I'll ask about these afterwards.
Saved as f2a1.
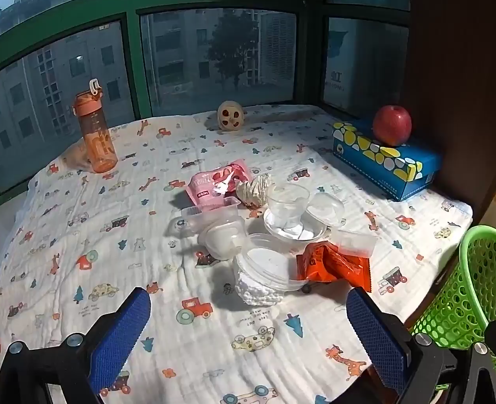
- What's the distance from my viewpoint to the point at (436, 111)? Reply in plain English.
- Relative to the camera, the point at (436, 111) sits at a depth of 394 millimeters.
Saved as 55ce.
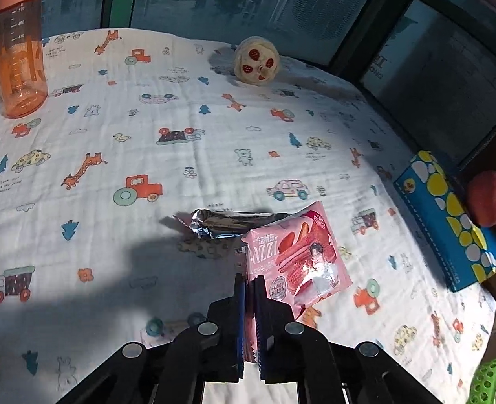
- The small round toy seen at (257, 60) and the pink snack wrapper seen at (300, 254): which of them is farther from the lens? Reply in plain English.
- For the small round toy seen at (257, 60) versus the pink snack wrapper seen at (300, 254), the deeper object is the small round toy.
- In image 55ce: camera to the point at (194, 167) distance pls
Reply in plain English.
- The distance between the lens and the point at (194, 167) is 236 millimeters.
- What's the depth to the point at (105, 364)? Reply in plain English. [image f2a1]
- Looking through the camera, the point at (105, 364) is about 58 millimeters away.
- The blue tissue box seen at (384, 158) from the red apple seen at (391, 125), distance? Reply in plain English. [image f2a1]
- The distance from the blue tissue box seen at (384, 158) to the red apple seen at (391, 125) is 68 millimeters.
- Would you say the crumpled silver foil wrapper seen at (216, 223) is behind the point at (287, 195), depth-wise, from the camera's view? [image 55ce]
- no
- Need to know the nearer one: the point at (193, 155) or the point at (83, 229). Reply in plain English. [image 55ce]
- For the point at (193, 155) versus the point at (83, 229), closer to the camera is the point at (83, 229).
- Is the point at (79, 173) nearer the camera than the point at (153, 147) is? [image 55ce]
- yes
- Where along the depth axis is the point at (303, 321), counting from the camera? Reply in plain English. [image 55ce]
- The point at (303, 321) lies at roughly 176 millimeters from the camera.
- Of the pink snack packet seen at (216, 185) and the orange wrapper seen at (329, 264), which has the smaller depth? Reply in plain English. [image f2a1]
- Of the pink snack packet seen at (216, 185) and the orange wrapper seen at (329, 264), nearest the camera position is the orange wrapper.
